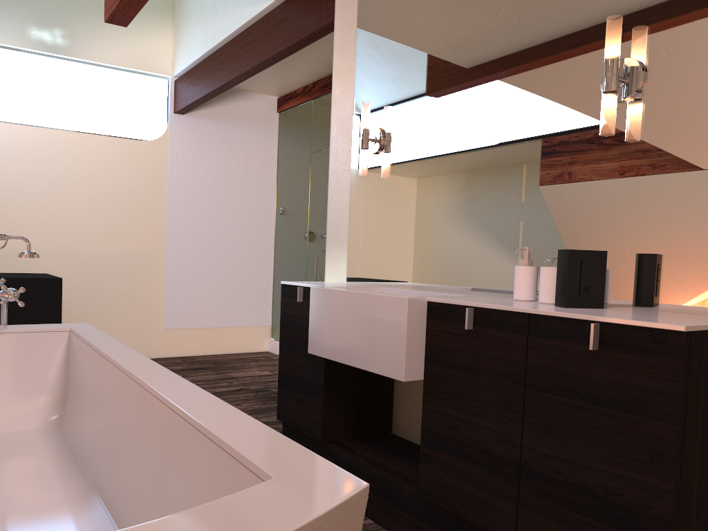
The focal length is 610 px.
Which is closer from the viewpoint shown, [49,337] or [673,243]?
[673,243]

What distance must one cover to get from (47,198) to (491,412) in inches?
175

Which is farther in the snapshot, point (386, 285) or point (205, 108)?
point (205, 108)

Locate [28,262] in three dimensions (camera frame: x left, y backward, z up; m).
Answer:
(2.61, -4.90, 0.22)

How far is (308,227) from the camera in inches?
217

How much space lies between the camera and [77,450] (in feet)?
6.61

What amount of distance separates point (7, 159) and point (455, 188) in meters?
3.98

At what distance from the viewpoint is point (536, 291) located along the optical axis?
6.38 feet

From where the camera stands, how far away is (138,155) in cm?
533

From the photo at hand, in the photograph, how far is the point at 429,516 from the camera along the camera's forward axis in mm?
2012

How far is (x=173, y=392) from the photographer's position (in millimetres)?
1363

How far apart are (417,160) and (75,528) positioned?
1827mm

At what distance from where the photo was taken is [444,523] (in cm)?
195

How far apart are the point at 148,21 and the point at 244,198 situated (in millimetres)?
1728

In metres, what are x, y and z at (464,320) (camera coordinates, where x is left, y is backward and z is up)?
(-0.33, -1.81, -0.09)

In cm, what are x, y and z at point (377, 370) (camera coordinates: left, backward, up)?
(-8, -205, -27)

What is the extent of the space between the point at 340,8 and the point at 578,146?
1772 millimetres

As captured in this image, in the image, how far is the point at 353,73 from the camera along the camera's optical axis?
303 cm

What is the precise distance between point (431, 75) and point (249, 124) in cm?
368

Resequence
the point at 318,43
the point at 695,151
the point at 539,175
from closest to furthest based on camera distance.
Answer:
the point at 695,151 < the point at 539,175 < the point at 318,43

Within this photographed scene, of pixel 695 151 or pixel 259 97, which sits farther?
pixel 259 97

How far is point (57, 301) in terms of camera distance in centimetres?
402

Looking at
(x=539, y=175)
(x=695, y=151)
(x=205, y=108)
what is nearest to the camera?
(x=695, y=151)
